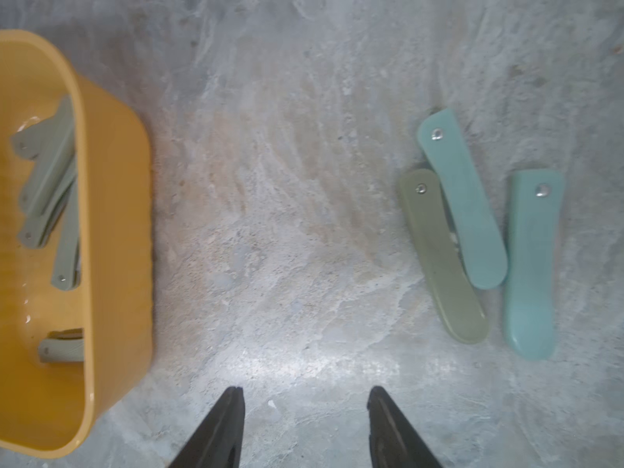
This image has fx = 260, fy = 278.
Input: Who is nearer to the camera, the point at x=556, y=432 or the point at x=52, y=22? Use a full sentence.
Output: In this photo, of the point at x=556, y=432 and the point at x=52, y=22, the one closer to the camera is the point at x=556, y=432.
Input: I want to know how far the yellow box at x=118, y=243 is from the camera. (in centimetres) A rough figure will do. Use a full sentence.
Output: From where the picture was taken, the yellow box at x=118, y=243 is about 17 cm away.
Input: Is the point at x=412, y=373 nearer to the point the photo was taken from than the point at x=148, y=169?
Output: Yes
